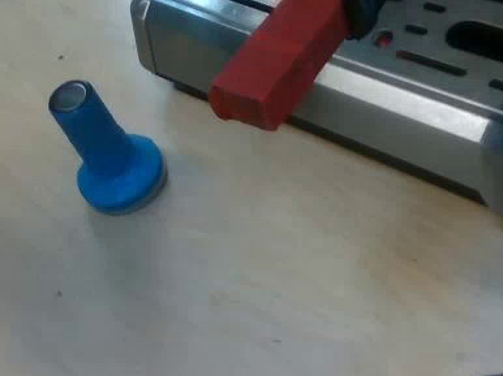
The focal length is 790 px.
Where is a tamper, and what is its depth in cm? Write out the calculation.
Location: (104, 155)
Edges: (87, 82), (135, 210)
Size in pixels = √((135 - 87)² + (210 - 82)²) = 137 px
Actual size ≈ 7.4 cm
Distance = focal length × actual size / size in pixels = 790 × 7.4 / 137 = 42.7 cm
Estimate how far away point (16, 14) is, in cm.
58.0
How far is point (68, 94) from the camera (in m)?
0.407
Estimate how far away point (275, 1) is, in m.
0.420
